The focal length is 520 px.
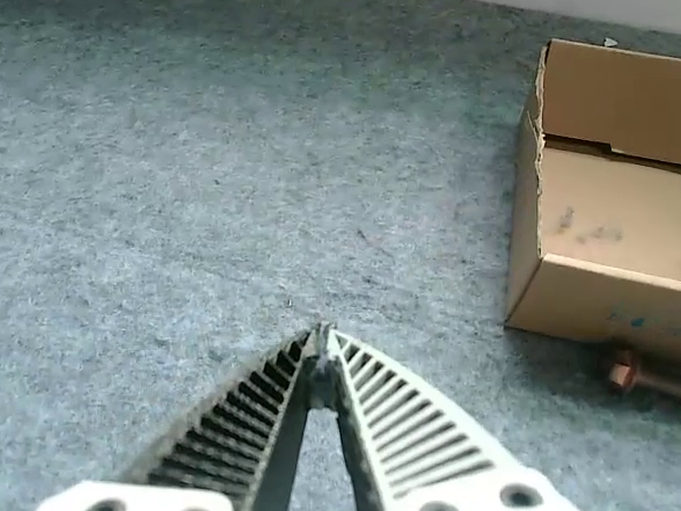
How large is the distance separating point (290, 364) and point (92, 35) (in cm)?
35.7

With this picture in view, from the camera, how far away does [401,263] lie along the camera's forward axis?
0.833ft

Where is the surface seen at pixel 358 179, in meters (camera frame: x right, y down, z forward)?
(0.010, -0.042, 0.290)

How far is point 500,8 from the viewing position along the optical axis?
0.402 meters

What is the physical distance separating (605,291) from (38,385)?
226 millimetres

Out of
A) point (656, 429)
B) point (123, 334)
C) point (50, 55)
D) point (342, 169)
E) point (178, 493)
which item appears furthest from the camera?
point (50, 55)

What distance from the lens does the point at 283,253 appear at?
0.258 metres

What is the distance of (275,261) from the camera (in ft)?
0.836

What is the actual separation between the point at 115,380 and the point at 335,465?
9.7cm

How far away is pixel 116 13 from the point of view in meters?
0.395

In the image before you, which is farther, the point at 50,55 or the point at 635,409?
the point at 50,55

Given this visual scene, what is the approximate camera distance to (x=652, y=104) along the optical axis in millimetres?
277

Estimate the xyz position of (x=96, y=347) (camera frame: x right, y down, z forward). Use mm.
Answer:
(-104, 39, 227)

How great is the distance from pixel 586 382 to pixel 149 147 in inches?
10.13

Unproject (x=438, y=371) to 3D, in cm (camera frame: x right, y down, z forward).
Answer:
(4.1, 4.9, 22.0)

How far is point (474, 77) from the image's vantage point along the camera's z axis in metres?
0.348

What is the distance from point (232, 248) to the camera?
260 millimetres

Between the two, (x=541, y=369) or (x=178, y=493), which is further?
(x=541, y=369)

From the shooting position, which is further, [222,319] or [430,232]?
[430,232]

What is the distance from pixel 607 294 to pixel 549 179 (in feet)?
0.352

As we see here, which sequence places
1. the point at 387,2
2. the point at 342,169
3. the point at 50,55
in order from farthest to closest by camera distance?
the point at 387,2 → the point at 50,55 → the point at 342,169

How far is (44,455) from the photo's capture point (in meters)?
0.199

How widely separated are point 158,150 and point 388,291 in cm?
16.0
